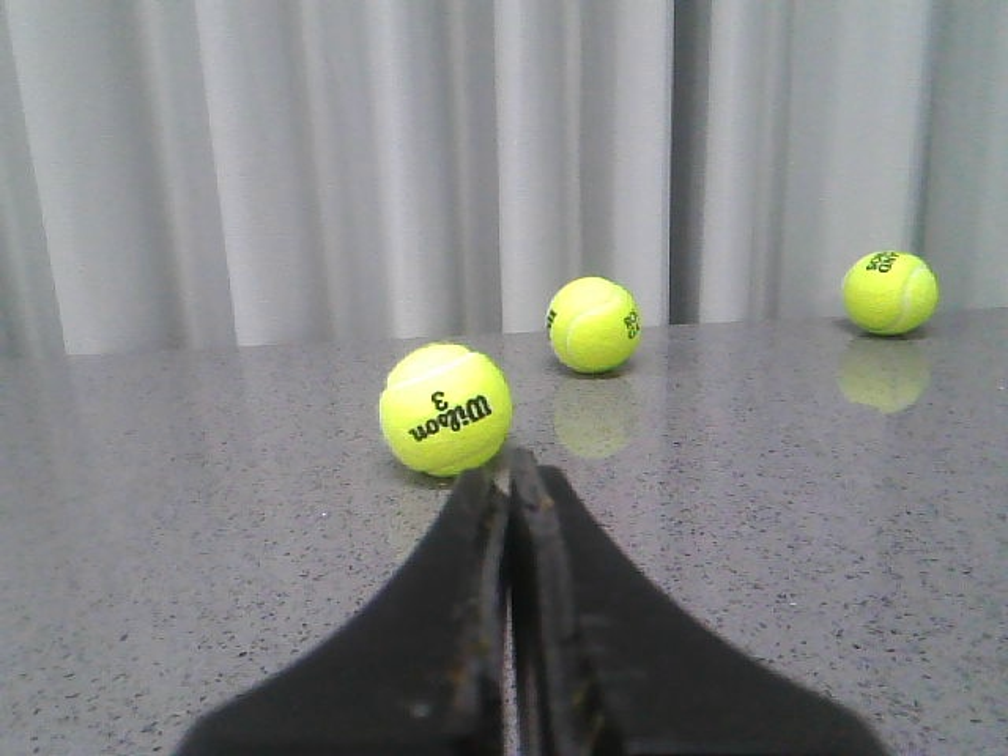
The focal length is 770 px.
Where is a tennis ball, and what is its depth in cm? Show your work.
Pixel: (446, 397)
Opposite edges: (384, 389), (508, 431)
Size in pixels = √((508 − 384)² + (431 − 389)²) = 131 px
Physical size ≈ 6.6 cm
Distance from the camera = focal length × physical size ÷ size in pixels = 770 × 6.6 ÷ 131 = 38.8 cm
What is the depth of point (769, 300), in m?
0.712
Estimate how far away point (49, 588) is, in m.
0.319
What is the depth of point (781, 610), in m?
0.283
